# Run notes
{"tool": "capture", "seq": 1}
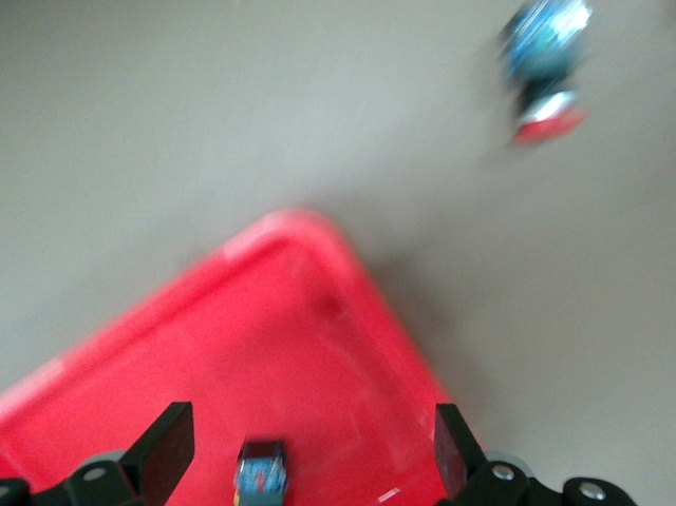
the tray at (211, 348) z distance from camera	30 centimetres
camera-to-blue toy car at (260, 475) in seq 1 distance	30 centimetres
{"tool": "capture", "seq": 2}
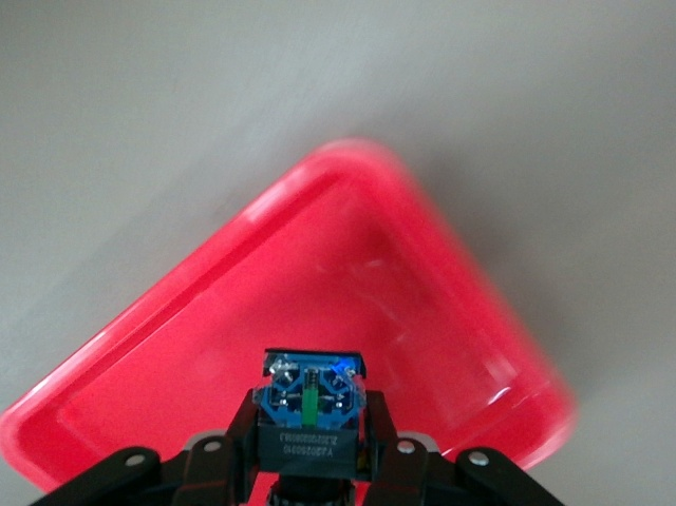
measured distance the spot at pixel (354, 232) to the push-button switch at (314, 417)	16 centimetres
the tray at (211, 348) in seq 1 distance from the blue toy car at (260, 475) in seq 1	10 centimetres
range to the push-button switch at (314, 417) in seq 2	13 centimetres
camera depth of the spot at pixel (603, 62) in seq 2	24 centimetres
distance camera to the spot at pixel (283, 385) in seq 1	31 centimetres
